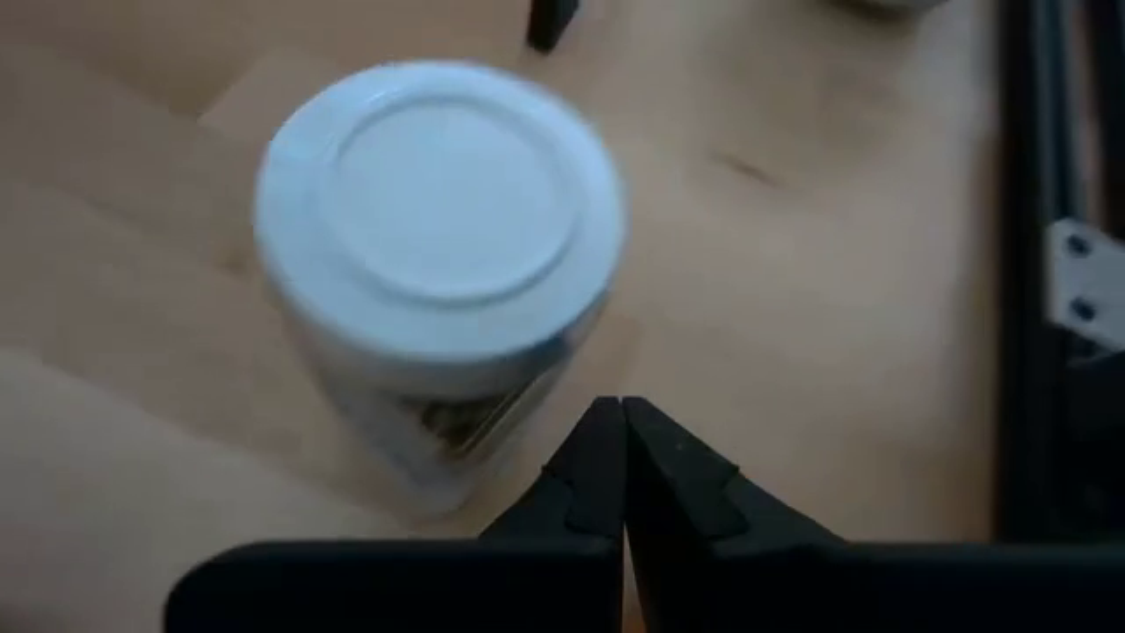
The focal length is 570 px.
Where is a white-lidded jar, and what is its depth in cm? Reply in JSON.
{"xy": [440, 213], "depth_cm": 8.2}
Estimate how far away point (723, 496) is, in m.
0.066
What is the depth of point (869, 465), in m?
0.187
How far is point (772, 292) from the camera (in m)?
0.208
